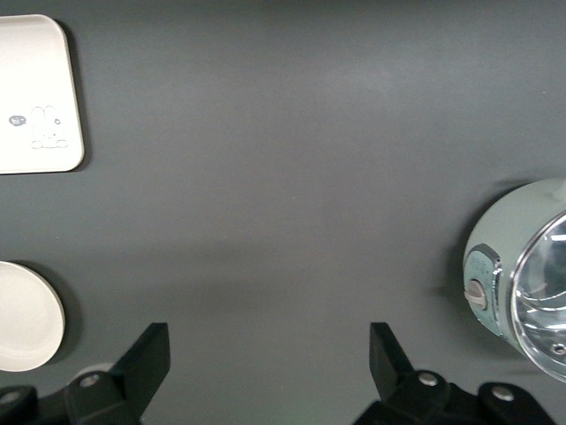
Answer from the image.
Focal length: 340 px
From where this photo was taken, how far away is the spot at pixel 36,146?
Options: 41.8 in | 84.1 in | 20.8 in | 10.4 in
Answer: 20.8 in
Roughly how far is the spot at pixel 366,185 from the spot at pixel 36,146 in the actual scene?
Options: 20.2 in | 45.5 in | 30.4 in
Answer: 20.2 in
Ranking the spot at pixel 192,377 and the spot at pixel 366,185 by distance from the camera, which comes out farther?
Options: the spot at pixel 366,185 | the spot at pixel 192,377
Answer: the spot at pixel 192,377
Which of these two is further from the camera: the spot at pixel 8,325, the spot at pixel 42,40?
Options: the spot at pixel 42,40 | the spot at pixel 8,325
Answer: the spot at pixel 8,325
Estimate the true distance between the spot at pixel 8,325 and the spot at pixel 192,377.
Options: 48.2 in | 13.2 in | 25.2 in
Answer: 13.2 in
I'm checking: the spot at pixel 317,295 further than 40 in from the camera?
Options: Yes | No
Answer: No
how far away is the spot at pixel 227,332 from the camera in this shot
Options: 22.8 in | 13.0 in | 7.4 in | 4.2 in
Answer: 22.8 in
